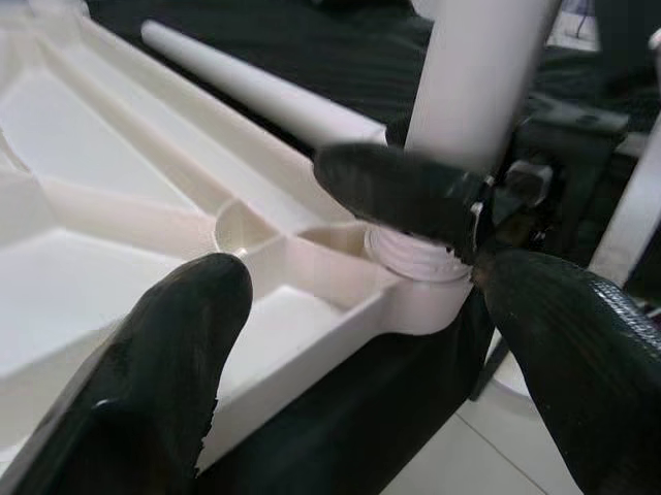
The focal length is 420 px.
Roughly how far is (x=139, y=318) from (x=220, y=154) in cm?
17.4

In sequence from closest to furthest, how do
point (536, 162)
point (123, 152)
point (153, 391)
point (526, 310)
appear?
point (153, 391)
point (526, 310)
point (536, 162)
point (123, 152)

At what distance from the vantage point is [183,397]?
0.064 metres

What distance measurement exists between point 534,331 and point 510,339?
0.035 ft

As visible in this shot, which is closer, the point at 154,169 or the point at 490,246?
the point at 490,246

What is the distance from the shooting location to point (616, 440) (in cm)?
6.1

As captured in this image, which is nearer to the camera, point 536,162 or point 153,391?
point 153,391

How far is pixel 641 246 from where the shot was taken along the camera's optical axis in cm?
10.3

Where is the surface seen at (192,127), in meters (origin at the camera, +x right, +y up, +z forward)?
(-0.083, 0.070, 0.242)

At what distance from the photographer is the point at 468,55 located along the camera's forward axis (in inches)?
4.04

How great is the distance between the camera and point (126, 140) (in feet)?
0.750

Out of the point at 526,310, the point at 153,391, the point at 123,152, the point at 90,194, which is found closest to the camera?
the point at 153,391

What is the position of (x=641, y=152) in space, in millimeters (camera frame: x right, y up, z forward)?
(74, 23, 98)

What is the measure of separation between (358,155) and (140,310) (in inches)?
2.88

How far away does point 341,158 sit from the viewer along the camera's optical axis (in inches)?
4.78

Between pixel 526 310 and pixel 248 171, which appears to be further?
pixel 248 171

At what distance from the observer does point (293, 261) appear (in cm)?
15.5

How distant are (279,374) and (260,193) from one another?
114 millimetres

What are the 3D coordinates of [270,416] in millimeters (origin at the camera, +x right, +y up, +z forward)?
(-19, -51, 123)

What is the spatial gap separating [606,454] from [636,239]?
6.2 centimetres

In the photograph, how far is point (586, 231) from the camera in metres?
0.113

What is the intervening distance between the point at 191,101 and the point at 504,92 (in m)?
0.185

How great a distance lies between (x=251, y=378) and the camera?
0.343ft
